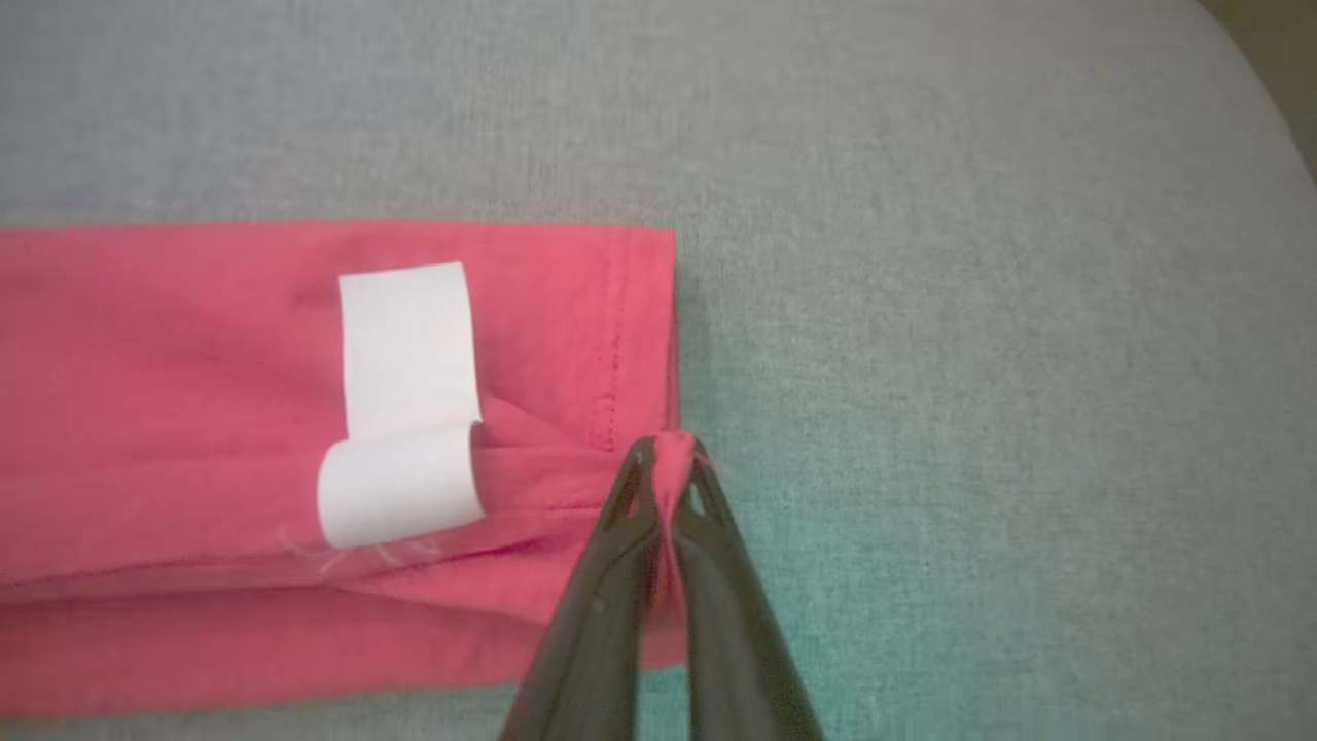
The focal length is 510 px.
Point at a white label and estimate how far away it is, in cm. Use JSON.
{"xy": [406, 349], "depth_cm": 10.1}
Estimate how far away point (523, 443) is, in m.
0.101
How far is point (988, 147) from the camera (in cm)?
17.0
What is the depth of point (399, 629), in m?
0.105
